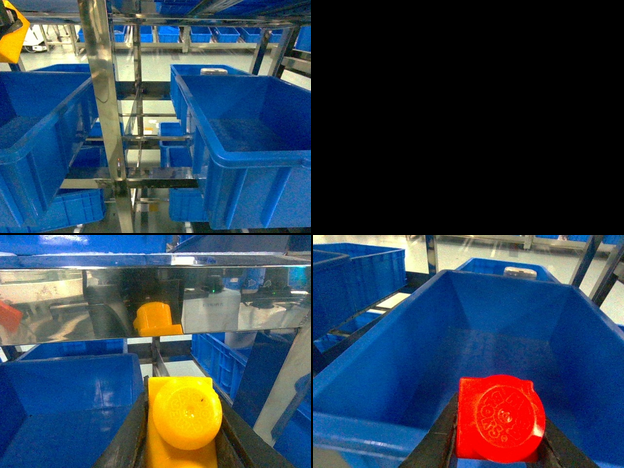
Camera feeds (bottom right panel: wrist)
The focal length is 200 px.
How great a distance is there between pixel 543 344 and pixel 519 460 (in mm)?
544

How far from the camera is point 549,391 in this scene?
1.387 ft

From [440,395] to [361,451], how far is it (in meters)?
0.252

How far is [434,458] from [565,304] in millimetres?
552

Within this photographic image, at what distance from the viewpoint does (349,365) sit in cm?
19.1

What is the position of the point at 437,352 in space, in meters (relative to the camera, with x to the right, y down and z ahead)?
(-0.090, -0.008, 0.496)

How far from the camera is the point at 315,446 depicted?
140 millimetres

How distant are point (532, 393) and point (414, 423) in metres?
0.301

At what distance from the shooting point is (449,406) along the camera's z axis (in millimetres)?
78

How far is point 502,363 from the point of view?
488 millimetres

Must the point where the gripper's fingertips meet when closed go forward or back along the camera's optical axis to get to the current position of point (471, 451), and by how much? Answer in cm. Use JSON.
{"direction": "back", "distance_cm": 3.0}

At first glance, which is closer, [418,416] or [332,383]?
[332,383]

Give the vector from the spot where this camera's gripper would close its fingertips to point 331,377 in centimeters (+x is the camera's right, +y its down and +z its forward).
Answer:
(-13.7, -0.2, 7.2)

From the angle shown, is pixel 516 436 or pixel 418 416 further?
pixel 418 416

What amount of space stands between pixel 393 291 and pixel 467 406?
3.079 ft

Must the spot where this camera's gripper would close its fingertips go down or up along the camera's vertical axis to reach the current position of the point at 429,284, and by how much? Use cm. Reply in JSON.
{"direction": "up", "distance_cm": 17.2}

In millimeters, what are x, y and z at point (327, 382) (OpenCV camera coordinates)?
(-128, 23, 169)

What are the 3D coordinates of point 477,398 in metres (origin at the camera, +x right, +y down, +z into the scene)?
(0.002, 0.017, 0.076)

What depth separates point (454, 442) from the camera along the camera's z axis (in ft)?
0.240

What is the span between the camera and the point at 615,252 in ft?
2.417

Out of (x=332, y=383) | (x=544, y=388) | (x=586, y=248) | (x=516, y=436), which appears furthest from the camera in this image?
(x=586, y=248)

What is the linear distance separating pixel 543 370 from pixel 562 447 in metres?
0.437

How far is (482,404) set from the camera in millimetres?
75

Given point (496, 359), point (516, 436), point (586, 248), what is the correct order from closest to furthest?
point (516, 436) → point (496, 359) → point (586, 248)

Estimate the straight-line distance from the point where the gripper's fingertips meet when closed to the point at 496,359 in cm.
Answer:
40.4

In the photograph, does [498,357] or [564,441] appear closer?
[564,441]

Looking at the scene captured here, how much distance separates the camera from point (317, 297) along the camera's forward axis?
480 mm
